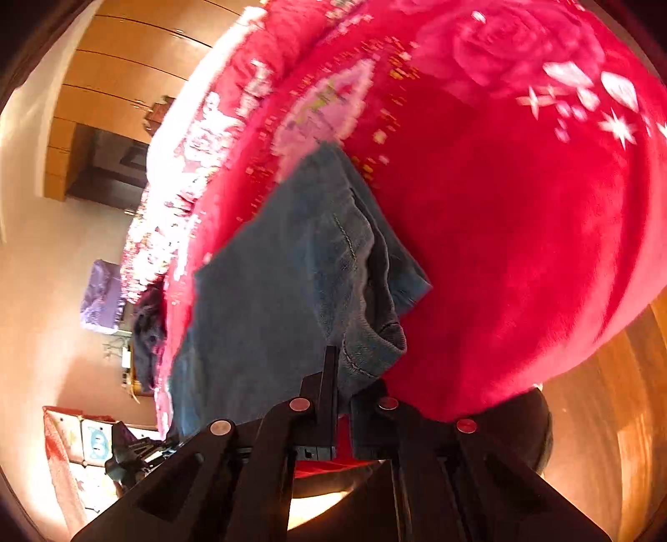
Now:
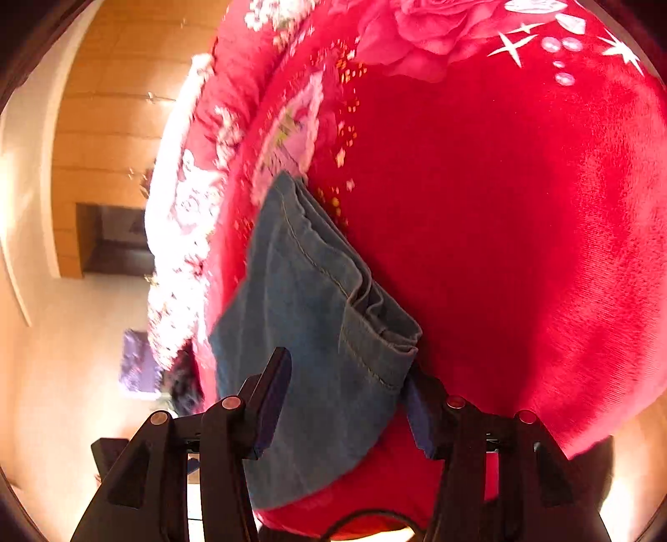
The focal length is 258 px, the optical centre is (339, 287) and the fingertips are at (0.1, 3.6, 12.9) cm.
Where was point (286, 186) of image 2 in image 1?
[329, 157]
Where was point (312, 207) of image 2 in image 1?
[355, 180]
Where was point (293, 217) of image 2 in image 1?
[334, 186]
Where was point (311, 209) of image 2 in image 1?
[355, 183]
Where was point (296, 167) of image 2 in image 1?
[332, 134]
